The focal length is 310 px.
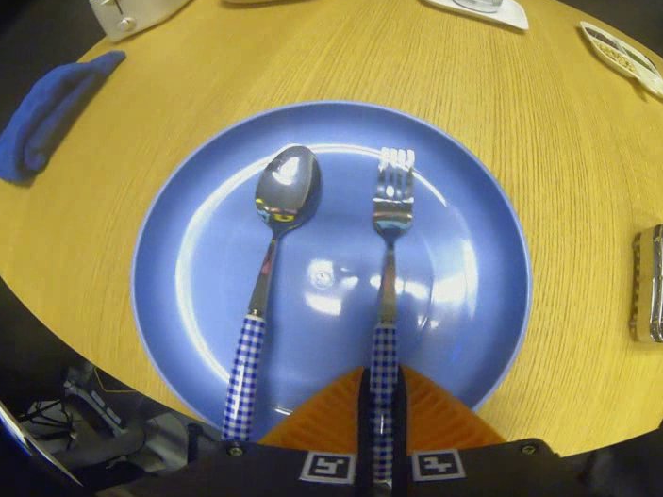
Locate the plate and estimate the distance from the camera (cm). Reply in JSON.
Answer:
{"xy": [472, 275], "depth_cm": 15.0}

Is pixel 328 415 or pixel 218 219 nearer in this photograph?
pixel 328 415

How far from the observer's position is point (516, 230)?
134mm

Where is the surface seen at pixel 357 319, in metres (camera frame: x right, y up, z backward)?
(0.013, -0.042, -0.154)

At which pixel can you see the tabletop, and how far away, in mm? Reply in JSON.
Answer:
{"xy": [548, 134], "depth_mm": 182}

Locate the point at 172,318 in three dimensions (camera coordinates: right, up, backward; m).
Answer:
(-0.089, -0.043, -0.151)

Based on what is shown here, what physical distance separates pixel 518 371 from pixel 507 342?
42mm

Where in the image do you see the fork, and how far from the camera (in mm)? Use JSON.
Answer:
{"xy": [390, 209], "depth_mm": 164}

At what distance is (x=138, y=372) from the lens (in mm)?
163

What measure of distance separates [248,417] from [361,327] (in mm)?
77

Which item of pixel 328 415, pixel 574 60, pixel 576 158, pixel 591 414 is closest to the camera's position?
pixel 328 415

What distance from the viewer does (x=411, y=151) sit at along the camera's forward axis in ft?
0.555

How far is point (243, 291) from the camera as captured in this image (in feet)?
0.533

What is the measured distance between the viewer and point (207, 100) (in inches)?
8.39

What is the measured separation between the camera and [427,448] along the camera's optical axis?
0.234 ft

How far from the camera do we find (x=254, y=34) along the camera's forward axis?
238 millimetres

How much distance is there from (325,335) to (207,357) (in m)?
0.068

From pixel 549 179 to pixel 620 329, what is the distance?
13.8 cm

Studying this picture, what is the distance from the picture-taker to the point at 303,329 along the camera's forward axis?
0.155 meters
